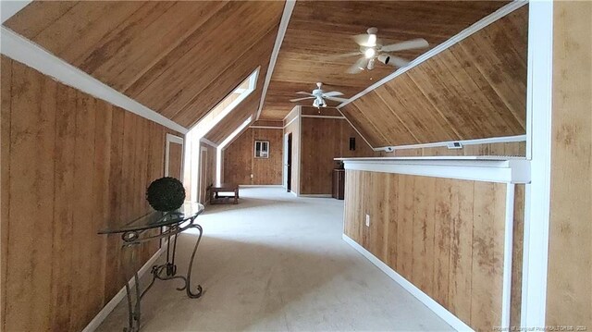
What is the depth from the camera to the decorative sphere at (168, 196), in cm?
214.3
